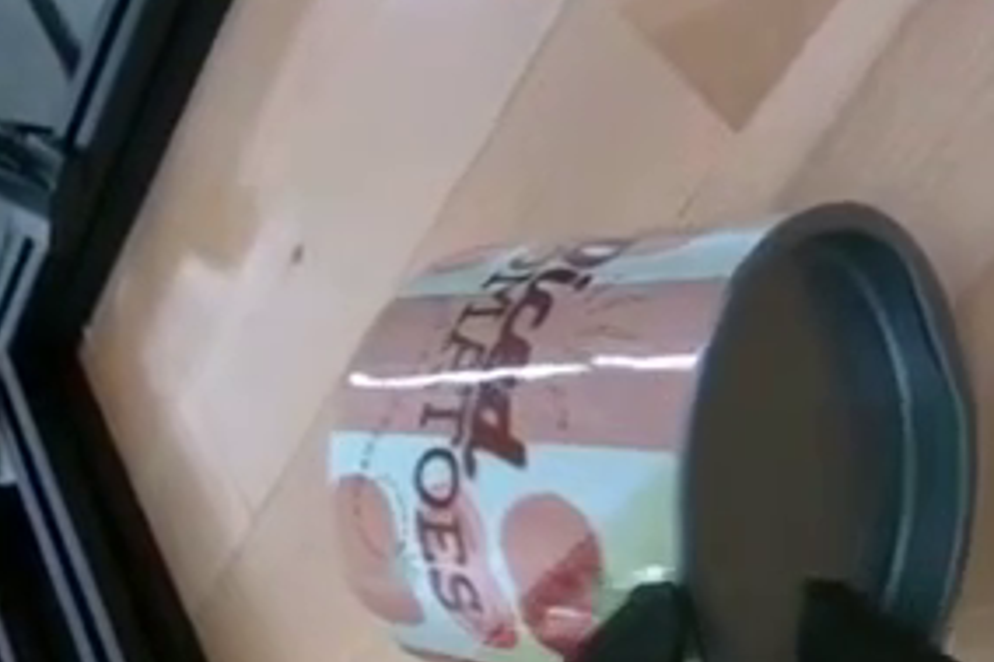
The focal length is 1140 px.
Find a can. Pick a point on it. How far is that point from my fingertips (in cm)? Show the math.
Where the fingertips would meet: at (735, 627), depth ≈ 11.0 cm
Can: at (663, 404), depth ≈ 10.6 cm
Forward = object depth - fingertip depth = 10.6 - 11.0 = -0.4 cm
Right of the fingertips ≈ -0.7 cm
Down from the fingertips ≈ -2.1 cm
Straight-line distance = sqrt(forward^2 + right^2 + down^2) = sqrt((-0.4)^2 + (-0.7)^2 + (-2.1)^2) = 2.2 cm
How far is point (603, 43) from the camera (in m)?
0.196
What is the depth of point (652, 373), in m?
0.108
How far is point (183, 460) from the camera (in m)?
0.286
